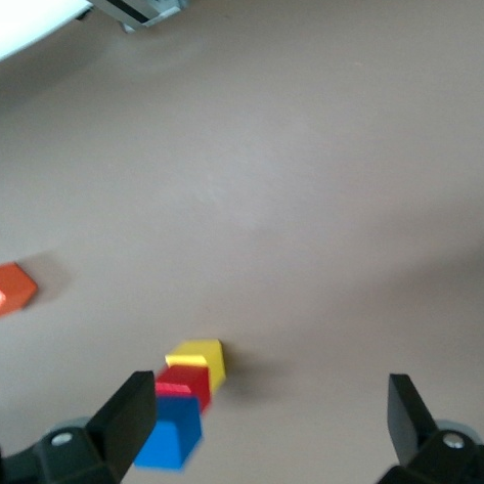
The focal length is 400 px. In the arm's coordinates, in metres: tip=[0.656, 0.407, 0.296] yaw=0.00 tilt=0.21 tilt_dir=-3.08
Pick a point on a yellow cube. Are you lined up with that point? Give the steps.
Yellow cube: pixel (203, 351)
Spot straight below the gripper: (344, 258)
Error right in the picture ~ -0.163 m
Error up in the picture ~ -0.109 m
Picture right, in the arm's axes = (cos(yaw), sin(yaw)) = (cos(0.00), sin(0.00)) = (1.000, 0.000)
Picture up, in the arm's axes = (-sin(yaw), cos(yaw)) = (0.000, 1.000)
Move = error right * picture right + error up * picture up = -0.163 * (1.000, 0.000) + (-0.109) * (0.000, 1.000) = (-0.163, -0.109) m
New position = tip + move = (0.656, 0.407) + (-0.163, -0.109) = (0.493, 0.298) m
Distance to move = sqrt((-0.163)**2 + (-0.109)**2) = 0.196 m
Lined up (within 0.02 m)? 0.196 >= 0.02, so no
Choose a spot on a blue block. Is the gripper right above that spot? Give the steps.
Blue block: pixel (175, 435)
Spot straight below the gripper: (344, 258)
Error right in the picture ~ -0.137 m
Error up in the picture ~ -0.138 m
Picture right, in the arm's axes = (cos(yaw), sin(yaw)) = (cos(0.00), sin(0.00)) = (1.000, 0.000)
Picture up, in the arm's axes = (-sin(yaw), cos(yaw)) = (0.000, 1.000)
Move = error right * picture right + error up * picture up = -0.137 * (1.000, 0.000) + (-0.138) * (0.000, 1.000) = (-0.137, -0.138) m
New position = tip + move = (0.656, 0.407) + (-0.137, -0.138) = (0.519, 0.269) m
Distance to move = sqrt((-0.137)**2 + (-0.138)**2) = 0.194 m
Lined up (within 0.02 m)? 0.194 >= 0.02, so no
